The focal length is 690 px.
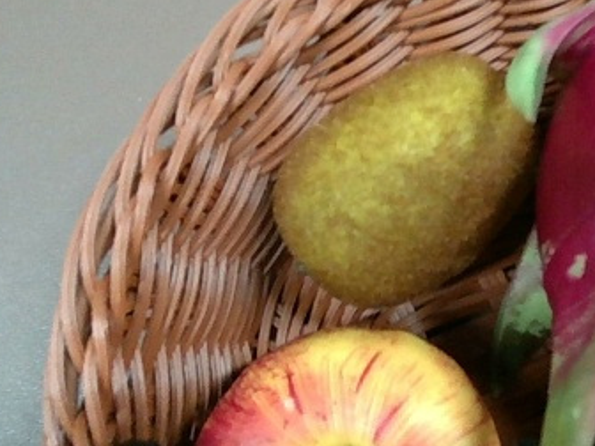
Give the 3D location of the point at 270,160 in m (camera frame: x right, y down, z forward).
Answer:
(-0.007, -0.016, 0.175)

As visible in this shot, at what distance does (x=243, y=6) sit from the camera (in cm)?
15.8

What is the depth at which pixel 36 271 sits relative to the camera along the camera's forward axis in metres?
0.22

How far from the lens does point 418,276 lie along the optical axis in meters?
0.16

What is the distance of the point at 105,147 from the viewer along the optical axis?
219 millimetres

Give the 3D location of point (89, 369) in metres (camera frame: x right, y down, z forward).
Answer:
(-0.042, 0.030, 0.146)

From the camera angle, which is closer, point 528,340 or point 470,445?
point 470,445

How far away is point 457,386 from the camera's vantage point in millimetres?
140

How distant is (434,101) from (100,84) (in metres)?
0.12

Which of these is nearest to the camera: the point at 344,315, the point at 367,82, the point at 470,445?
the point at 470,445

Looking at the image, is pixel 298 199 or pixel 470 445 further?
pixel 298 199

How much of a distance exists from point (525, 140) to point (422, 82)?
0.087ft

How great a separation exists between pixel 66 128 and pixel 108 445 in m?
0.11

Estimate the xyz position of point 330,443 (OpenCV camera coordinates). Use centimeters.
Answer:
(0.7, 4.4, 13.6)

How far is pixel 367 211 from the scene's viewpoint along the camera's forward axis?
0.15 metres

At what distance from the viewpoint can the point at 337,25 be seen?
0.528ft

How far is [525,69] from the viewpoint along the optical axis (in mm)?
136

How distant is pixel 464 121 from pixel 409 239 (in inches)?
1.12

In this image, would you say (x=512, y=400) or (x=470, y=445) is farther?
(x=512, y=400)

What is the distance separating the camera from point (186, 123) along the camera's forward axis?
15.1 centimetres

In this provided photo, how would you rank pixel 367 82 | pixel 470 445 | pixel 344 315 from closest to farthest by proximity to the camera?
pixel 470 445 < pixel 367 82 < pixel 344 315

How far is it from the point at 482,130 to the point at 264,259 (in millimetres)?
73

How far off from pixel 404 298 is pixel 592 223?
0.05 metres
